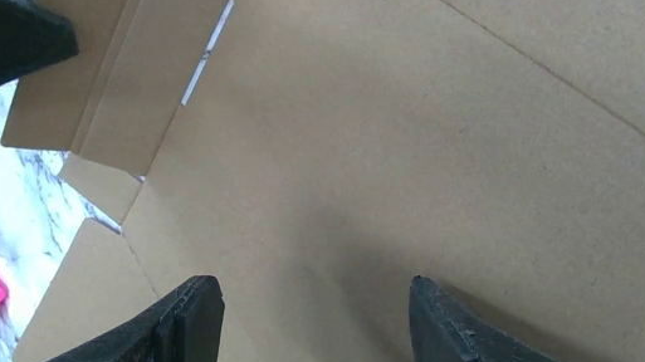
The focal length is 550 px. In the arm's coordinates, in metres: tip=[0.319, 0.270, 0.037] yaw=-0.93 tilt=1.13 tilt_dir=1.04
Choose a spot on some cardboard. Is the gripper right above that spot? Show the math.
Cardboard: pixel (479, 125)
Where the gripper would land: (369, 287)
Offset right in the image ≈ 0.039 m
Offset up in the image ≈ 0.044 m
Image right, in the arm's axes = (cos(yaw), sin(yaw)) = (cos(-0.93), sin(-0.93)) = (0.598, -0.802)
Image up, in the arm's axes = (-sin(yaw), cos(yaw)) = (0.802, 0.598)
Move = offset right × image right + offset up × image up = 0.039 × (0.598, -0.802) + 0.044 × (0.802, 0.598) = (0.059, -0.005) m
Goal = tip + move = (0.319, 0.270) + (0.059, -0.005) = (0.378, 0.265) m
Distance to move = √(0.059² + (-0.005)²) = 0.059 m
Lined up (within 0.02 m)? 0.059 ≥ 0.02, so no
